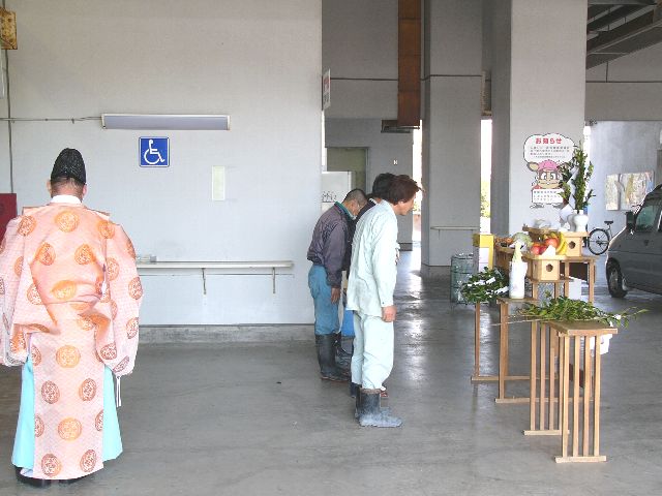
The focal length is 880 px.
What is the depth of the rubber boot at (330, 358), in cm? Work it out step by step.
Edges: (329, 334), (336, 381)
Real span ~ 39.1 cm
Apparent span = sqrt((336 - 329)**2 + (381 - 334)**2) = 48 px
Distance = focal length * real span / apparent span = 880 * 39.1 / 48 = 716.8 cm
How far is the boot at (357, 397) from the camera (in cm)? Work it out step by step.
Edges: (349, 394), (388, 394)
Real span ~ 26.6 cm
Apparent span = 388 - 349 = 39 px
Distance = focal length * real span / apparent span = 880 * 26.6 / 39 = 600.2 cm
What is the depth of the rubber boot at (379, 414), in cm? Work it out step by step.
Edges: (357, 421), (402, 421)
Real span ~ 29.0 cm
Apparent span = 402 - 357 = 45 px
Distance = focal length * real span / apparent span = 880 * 29.0 / 45 = 567.1 cm
